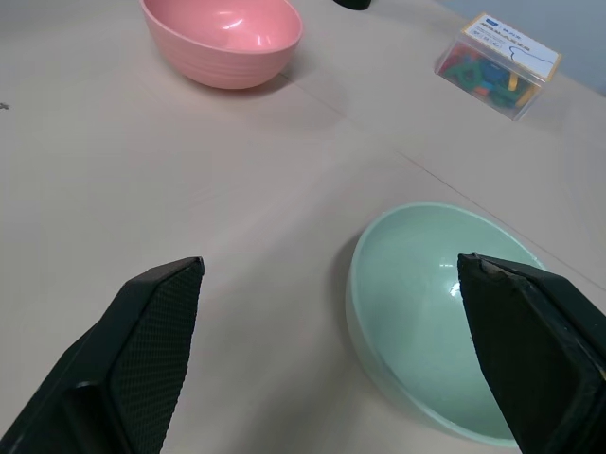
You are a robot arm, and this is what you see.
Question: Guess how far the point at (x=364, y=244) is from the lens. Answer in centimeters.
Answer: 21.8

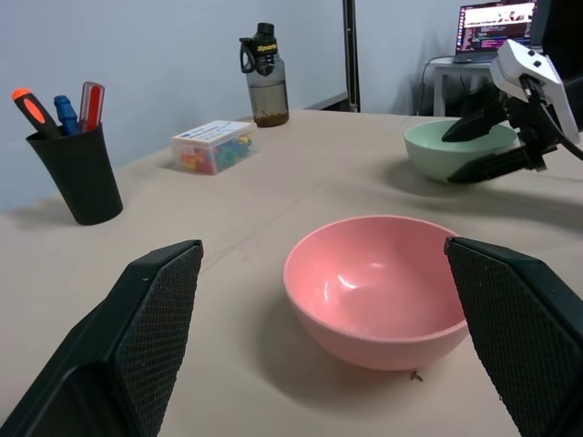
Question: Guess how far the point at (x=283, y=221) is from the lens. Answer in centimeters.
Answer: 42.3

